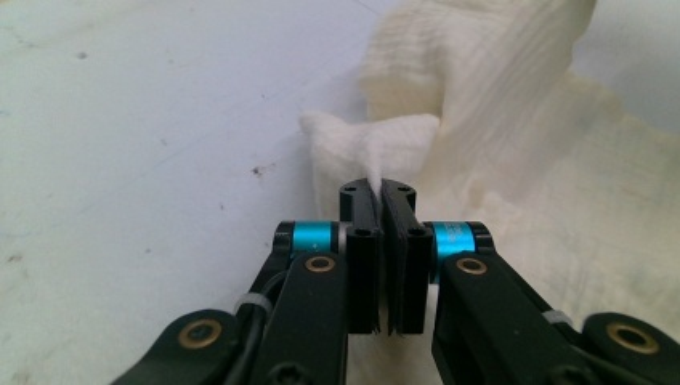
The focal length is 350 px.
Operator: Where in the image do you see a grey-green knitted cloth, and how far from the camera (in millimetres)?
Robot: no grey-green knitted cloth in this image
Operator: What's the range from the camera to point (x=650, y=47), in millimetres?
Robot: roughly 283 millimetres
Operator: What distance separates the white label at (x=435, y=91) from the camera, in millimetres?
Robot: no white label in view
